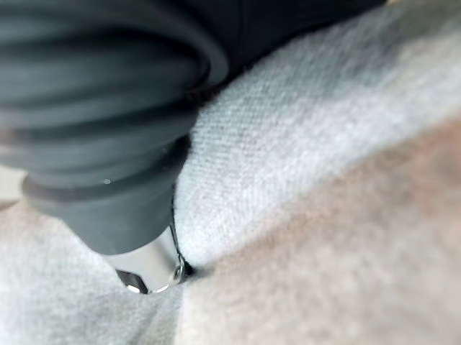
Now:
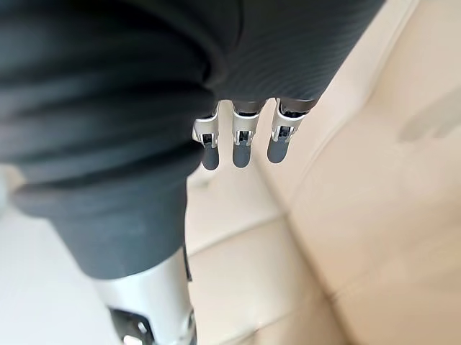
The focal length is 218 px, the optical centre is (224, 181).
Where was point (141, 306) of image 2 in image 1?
moved
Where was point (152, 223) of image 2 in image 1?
on the gripper
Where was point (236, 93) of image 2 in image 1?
on the gripper
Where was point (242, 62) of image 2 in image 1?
on the gripper
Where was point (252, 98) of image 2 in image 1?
on the gripper
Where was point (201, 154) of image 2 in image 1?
on the gripper
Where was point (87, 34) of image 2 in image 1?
on the gripper
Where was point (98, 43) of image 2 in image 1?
on the gripper
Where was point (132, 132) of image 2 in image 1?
on the gripper
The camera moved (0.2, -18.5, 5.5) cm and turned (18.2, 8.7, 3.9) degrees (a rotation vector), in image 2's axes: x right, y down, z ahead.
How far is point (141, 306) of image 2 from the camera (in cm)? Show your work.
Same point in image 1: it moved, so can't triangulate
Depth by eye ≈ 7.0 cm
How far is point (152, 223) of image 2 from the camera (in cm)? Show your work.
Same point in image 1: it moves with the camera, so can't triangulate
Depth by eye ≈ 5.9 cm
